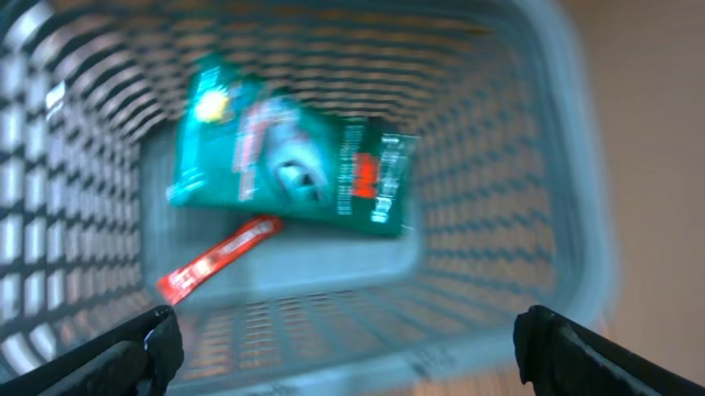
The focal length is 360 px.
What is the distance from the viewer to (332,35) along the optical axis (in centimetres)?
32.0

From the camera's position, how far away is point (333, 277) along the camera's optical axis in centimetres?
46.4

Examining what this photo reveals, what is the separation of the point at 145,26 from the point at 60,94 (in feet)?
0.287

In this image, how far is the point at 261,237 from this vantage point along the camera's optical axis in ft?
1.437

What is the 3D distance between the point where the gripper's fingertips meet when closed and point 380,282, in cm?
38.7

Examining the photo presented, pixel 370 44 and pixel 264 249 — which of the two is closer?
pixel 370 44

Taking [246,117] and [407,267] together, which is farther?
[407,267]

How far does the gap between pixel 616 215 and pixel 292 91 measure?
566 millimetres

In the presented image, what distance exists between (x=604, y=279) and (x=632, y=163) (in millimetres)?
395

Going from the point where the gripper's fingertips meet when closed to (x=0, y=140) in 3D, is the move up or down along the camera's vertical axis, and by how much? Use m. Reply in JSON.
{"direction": "up", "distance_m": 0.072}

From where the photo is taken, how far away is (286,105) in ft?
1.262

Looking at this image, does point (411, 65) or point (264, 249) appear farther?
point (264, 249)

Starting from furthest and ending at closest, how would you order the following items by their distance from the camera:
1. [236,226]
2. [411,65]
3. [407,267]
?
[407,267]
[236,226]
[411,65]

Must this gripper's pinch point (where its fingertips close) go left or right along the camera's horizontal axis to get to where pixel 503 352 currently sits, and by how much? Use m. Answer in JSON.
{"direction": "right", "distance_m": 0.107}

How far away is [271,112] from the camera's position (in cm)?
37.2

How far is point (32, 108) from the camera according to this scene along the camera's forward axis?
260 mm

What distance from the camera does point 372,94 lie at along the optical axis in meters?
0.426

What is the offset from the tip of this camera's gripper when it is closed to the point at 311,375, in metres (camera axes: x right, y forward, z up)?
(-0.026, 0.132, -0.079)

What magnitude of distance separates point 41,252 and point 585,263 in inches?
16.21

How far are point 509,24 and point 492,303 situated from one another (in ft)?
0.837

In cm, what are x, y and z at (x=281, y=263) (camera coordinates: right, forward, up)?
(-9.1, 44.9, -8.1)

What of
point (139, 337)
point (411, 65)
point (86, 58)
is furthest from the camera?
point (411, 65)

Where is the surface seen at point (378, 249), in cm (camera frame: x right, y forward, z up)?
(3.3, 48.6, -6.8)

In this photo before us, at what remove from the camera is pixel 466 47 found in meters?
0.351

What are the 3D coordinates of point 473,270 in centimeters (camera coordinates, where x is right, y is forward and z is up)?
(13.4, 40.2, -8.0)

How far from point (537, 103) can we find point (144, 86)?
0.381m

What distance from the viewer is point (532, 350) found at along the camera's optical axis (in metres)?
0.094
